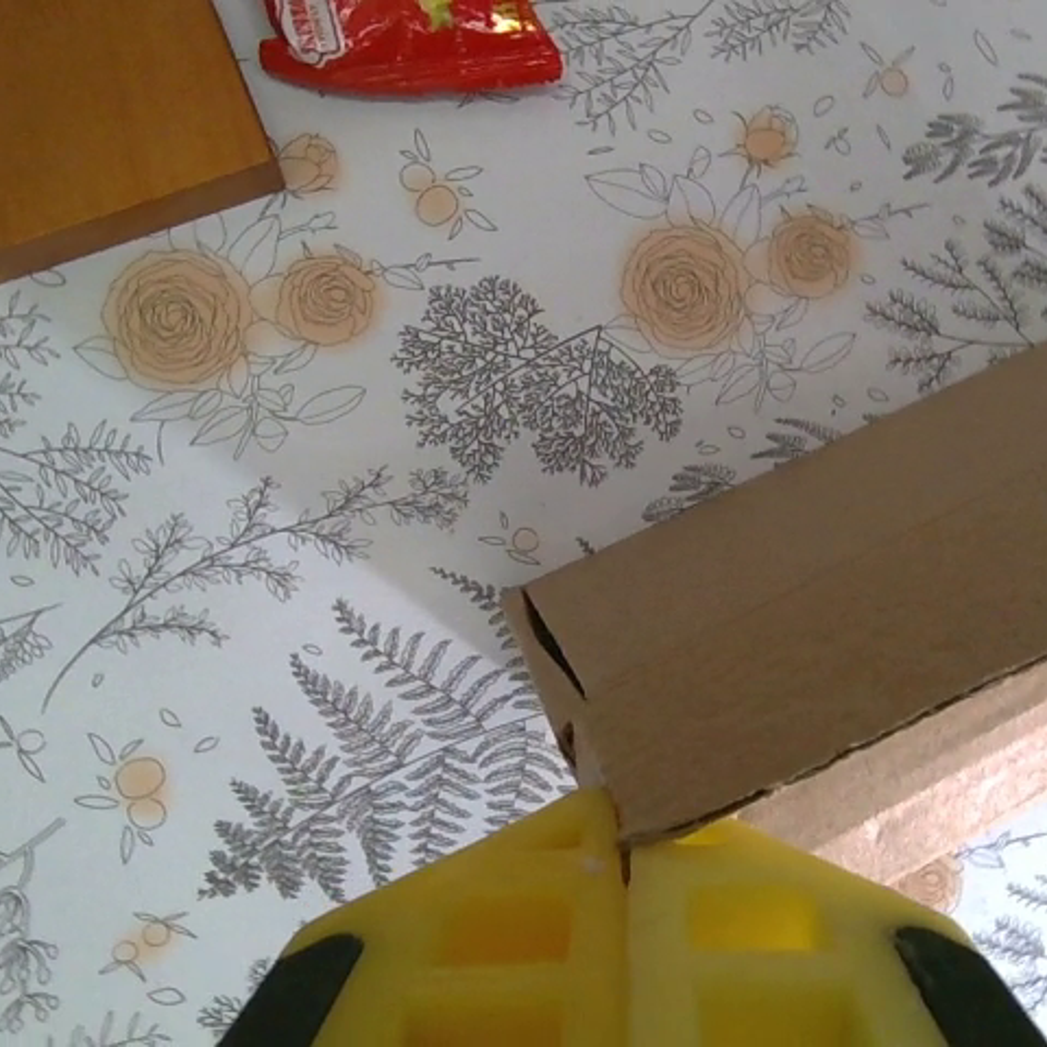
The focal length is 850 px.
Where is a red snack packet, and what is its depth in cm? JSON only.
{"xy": [337, 44], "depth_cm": 22.8}
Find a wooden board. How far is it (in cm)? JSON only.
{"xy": [79, 125], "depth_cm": 22.0}
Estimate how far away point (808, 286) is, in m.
0.265
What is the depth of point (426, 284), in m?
0.249
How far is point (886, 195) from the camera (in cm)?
27.0
